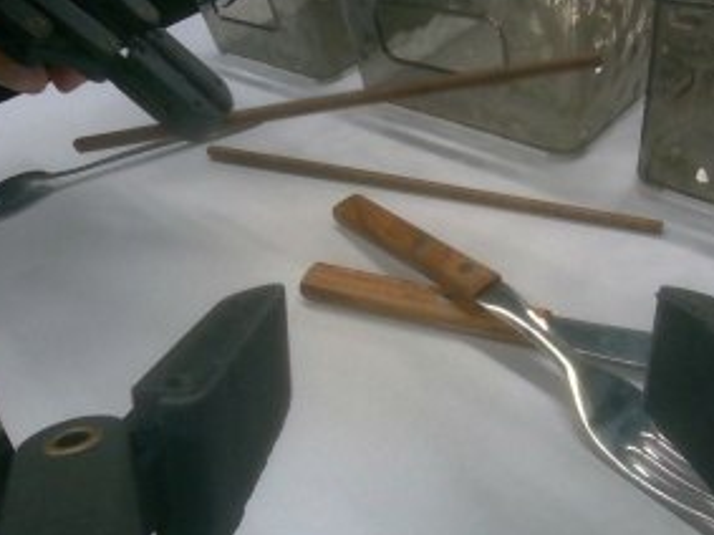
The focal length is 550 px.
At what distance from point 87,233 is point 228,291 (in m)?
0.11

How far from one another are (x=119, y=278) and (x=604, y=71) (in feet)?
0.79

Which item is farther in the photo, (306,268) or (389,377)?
(306,268)

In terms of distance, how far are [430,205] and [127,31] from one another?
0.15 metres

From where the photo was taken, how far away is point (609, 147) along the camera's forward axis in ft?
0.81

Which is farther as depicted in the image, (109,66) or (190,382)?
(109,66)

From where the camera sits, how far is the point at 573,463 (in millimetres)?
149

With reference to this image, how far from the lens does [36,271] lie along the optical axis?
0.29 metres

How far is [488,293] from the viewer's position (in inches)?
7.17

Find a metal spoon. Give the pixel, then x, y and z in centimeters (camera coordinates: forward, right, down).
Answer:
[21,190], at (35.9, -20.3, -4.7)

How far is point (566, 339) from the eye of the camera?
17.0 cm

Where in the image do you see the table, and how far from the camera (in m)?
[387, 142], 0.300 m

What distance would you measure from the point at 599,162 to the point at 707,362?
0.18m

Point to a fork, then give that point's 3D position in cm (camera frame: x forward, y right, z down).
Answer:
[422,253], at (20.3, 2.5, -0.5)

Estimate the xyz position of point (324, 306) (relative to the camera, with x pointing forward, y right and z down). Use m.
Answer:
(0.221, -0.012, 0.016)

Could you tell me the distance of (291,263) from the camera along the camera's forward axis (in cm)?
24.6

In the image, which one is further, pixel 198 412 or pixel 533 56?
pixel 533 56

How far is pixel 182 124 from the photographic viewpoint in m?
0.24

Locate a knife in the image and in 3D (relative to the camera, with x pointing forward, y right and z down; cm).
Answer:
(382, 291), at (20.5, 1.0, 0.9)

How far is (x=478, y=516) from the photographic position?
0.15 meters

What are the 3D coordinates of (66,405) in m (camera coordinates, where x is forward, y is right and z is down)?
(0.220, -0.109, 0.052)
